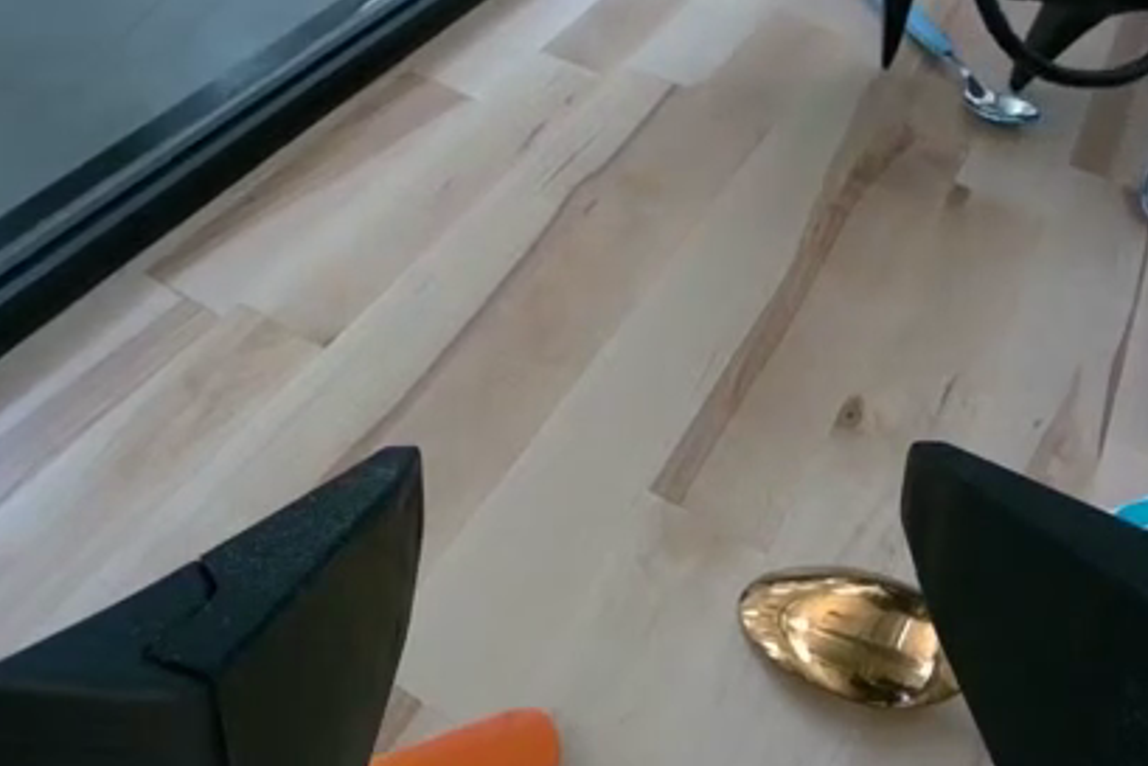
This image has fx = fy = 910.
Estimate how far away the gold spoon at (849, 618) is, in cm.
27.5
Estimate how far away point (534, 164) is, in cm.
42.1
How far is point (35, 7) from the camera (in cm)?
222.9
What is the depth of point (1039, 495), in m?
0.089
